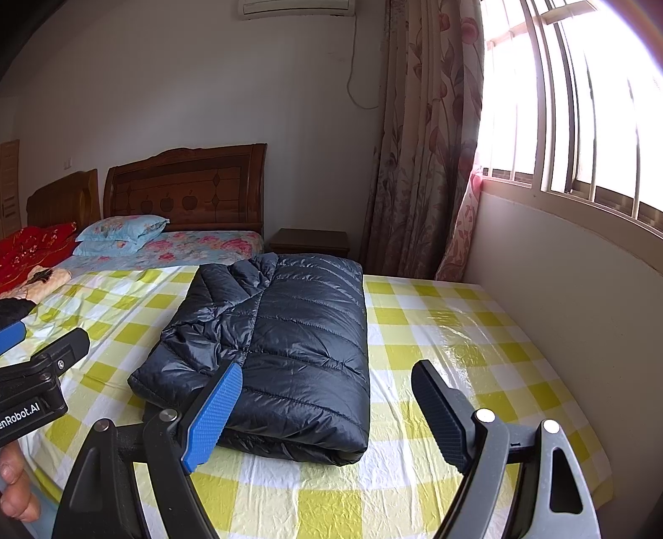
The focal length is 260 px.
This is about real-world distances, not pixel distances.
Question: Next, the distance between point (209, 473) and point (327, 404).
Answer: around 0.143 meters

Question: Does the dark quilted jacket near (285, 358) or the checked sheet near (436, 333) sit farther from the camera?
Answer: the checked sheet

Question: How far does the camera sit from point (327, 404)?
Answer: around 0.185 meters

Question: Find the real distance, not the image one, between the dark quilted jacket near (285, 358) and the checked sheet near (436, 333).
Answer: around 0.289 meters

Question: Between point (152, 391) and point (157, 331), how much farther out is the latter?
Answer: around 0.191 meters

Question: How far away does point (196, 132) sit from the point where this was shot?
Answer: around 1.359 meters

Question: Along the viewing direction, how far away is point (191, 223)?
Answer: around 1.513 meters

